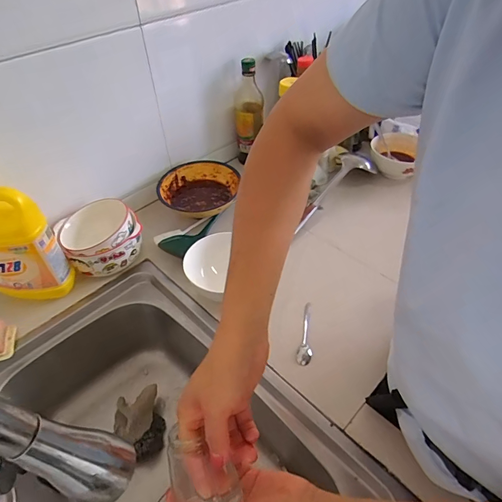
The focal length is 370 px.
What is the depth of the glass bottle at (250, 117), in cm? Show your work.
Edges: (244, 58), (244, 164)
True size parallel to the image plane ≈ 25.5 cm
Apparent size = 164 - 58 = 106 px
Distance from the camera = focal length * true size / apparent size = 370 * 25.5 / 106 = 89.0 cm
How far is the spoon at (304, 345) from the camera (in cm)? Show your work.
Edges: (310, 303), (299, 365)
True size parallel to the image plane ≈ 10.1 cm
Apparent size = sqrt((310 - 299)^2 + (365 - 303)^2) = 63 px
Distance from the camera = focal length * true size / apparent size = 370 * 10.1 / 63 = 59.3 cm
